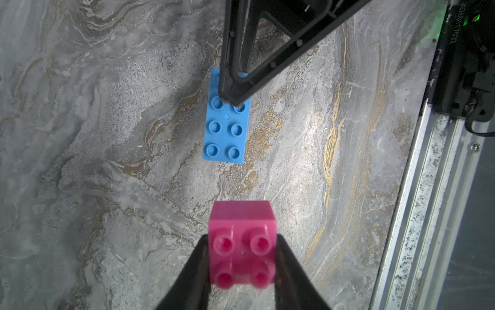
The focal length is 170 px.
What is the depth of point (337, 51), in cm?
20.3
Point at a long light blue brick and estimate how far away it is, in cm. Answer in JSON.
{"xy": [226, 131], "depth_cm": 12.7}
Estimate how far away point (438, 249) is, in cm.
23.5
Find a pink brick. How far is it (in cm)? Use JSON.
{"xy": [242, 236], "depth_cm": 8.0}
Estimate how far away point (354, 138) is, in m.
0.215
